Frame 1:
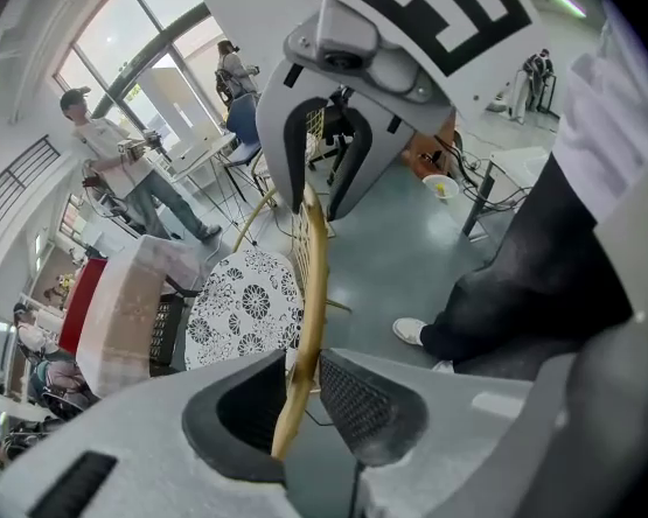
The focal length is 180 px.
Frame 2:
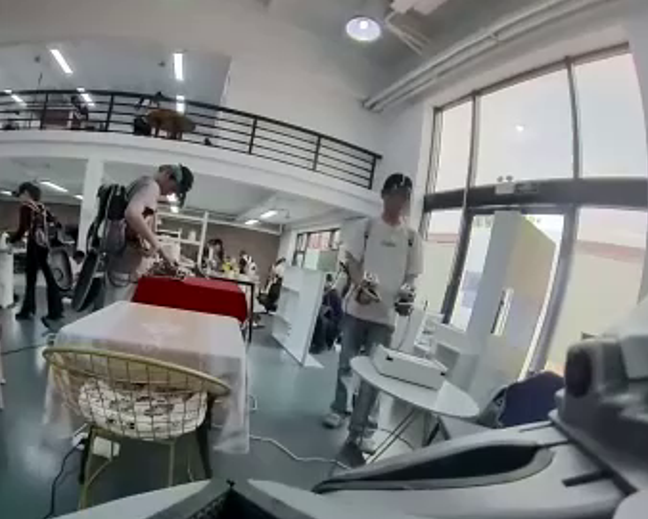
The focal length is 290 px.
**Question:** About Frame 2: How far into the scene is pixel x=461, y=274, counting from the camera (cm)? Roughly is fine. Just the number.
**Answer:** 443

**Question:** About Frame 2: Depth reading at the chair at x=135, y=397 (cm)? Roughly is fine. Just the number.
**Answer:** 71

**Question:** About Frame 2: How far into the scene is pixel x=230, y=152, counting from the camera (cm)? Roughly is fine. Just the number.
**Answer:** 465

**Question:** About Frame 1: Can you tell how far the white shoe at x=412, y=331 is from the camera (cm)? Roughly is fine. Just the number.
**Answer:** 65

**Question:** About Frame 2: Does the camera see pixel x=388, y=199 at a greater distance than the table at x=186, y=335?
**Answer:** yes

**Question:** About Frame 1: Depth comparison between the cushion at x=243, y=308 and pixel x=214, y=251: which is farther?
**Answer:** pixel x=214, y=251

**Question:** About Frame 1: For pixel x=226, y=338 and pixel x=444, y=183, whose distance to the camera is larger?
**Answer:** pixel x=444, y=183

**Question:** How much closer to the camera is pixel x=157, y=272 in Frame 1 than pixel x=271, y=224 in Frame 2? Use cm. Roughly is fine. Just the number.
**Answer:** 576

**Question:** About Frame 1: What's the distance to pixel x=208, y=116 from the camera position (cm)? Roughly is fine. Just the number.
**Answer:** 232

